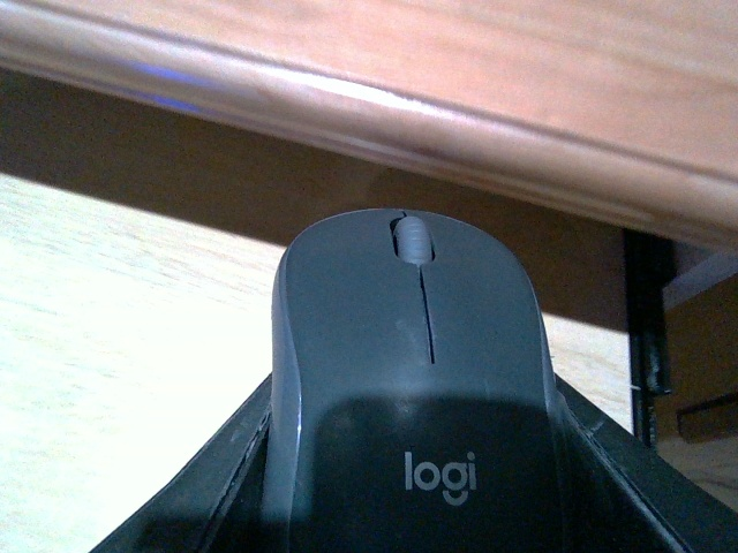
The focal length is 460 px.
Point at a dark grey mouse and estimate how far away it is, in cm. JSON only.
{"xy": [416, 438], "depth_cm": 7.3}
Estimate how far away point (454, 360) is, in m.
0.081
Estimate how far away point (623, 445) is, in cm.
7.3
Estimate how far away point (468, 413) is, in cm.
7.6
